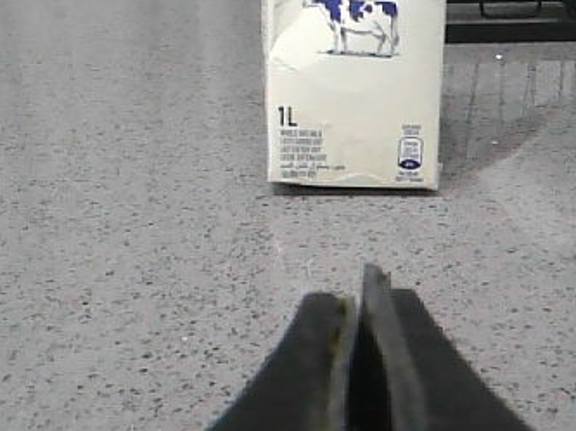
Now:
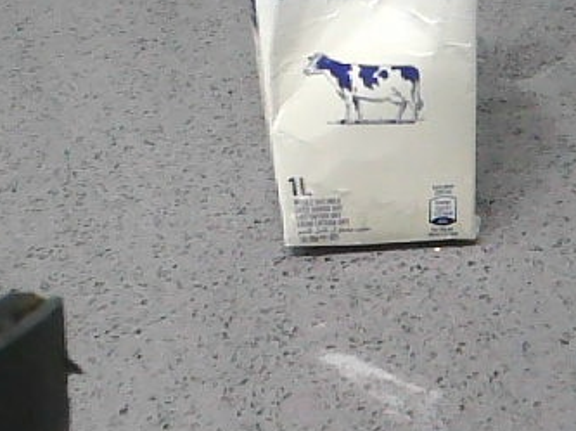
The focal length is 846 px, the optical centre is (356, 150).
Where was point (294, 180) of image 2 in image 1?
[283, 110]
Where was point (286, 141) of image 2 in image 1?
[280, 68]
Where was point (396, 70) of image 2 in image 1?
[379, 5]
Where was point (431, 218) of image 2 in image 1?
[399, 161]
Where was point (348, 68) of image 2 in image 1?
[339, 2]
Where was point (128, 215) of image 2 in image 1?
[126, 167]
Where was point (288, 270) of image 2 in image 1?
[268, 203]
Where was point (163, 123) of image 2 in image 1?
[163, 119]
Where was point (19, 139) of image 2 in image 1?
[31, 121]
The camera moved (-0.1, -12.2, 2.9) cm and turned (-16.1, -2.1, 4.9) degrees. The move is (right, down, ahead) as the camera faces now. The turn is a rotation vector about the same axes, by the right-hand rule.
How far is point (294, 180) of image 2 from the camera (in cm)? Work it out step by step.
Match in image 1: (283, 110)
Lens distortion: small
With the camera's turn undone = (283, 110) rotated by (16.1, 2.1, -4.9) degrees = (297, -132)
Disparity in y = -132 - 180 = -312 px
Pixels from centre = -132 - 150 = -282 px
Depth = (focal length * move down - pixels from centre * move ahead) / disparity = (846 * (-12.2) - (-282) * 2.9) / (-312) = (-10321.2 - (-817.8)) / (-312) = -9503.4 / (-312) = 30.5 cm
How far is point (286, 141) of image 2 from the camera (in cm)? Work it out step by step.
Match in image 1: (280, 68)
Lens distortion: small
With the camera's turn undone = (280, 68) rotated by (16.1, 2.1, -4.9) degrees = (289, -178)
Disparity in y = -178 - 141 = -319 px
Pixels from centre = -178 - 150 = -328 px
Depth = (focal length * move down - pixels from centre * move ahead) / disparity = (846 * (-12.2) - (-328) * 2.9) / (-319) = (-10321.2 - (-951.2)) / (-319) = -9370 / (-319) = 29.4 cm
